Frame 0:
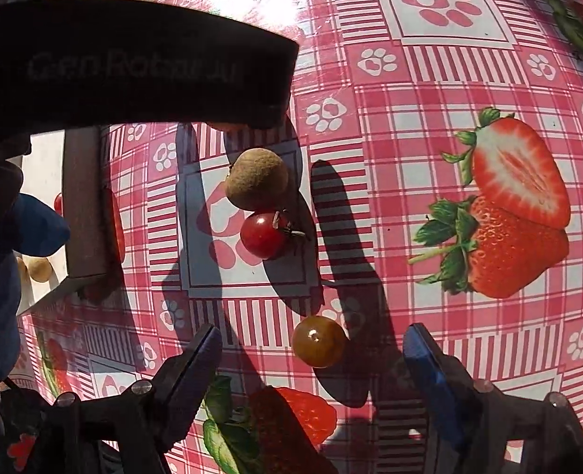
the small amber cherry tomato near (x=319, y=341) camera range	110 millimeters.
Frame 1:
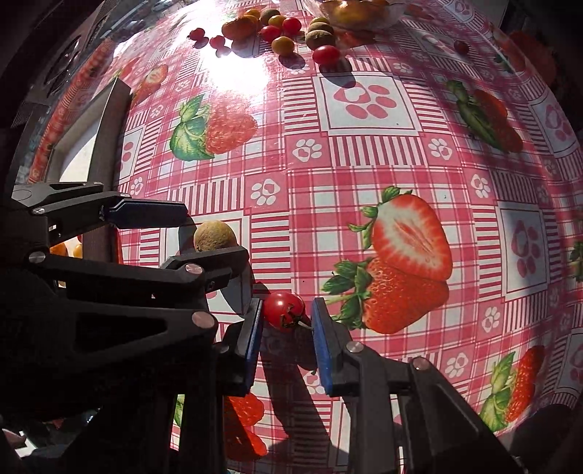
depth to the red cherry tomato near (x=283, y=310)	112 millimeters.
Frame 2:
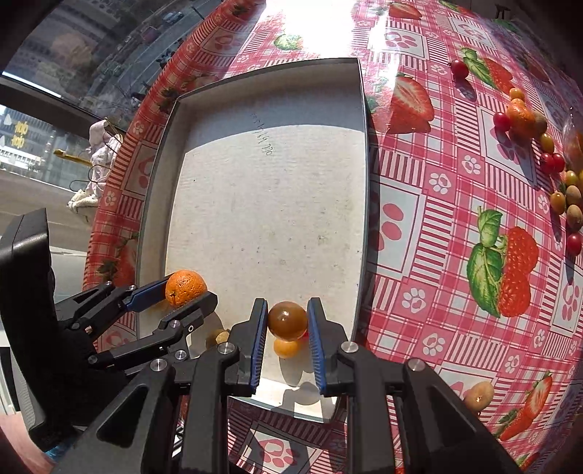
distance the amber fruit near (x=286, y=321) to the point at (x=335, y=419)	125 millimeters.
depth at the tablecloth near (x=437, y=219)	142 millimeters.
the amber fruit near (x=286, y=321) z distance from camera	112 millimeters.
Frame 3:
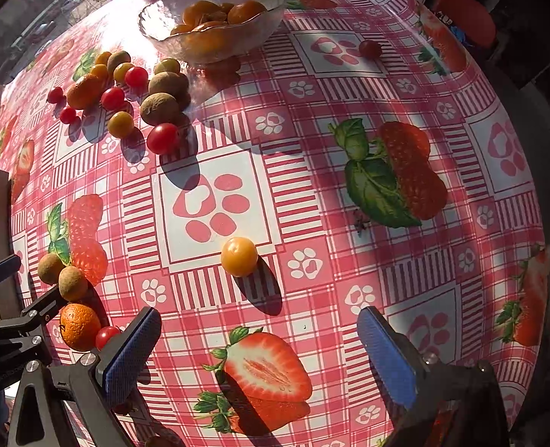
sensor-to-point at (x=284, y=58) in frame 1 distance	159 millimeters.
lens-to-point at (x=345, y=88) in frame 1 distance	142 millimeters.
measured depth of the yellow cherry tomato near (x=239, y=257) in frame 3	119 millimeters.
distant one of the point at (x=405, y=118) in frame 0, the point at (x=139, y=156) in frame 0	The point at (x=139, y=156) in frame 0.
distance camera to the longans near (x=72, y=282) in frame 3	114 millimeters.
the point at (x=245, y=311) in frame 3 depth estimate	132 millimeters.
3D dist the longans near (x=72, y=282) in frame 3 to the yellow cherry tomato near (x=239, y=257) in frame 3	126 millimeters.
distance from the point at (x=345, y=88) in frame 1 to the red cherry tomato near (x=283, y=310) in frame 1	171 millimeters.
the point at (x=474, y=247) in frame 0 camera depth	108 millimeters.
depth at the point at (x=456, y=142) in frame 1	119 millimeters.
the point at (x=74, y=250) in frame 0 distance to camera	147 millimeters.
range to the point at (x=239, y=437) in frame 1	126 millimeters.
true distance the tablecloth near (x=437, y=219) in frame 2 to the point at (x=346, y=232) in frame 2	75 millimeters.
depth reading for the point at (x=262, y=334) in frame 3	129 millimeters.
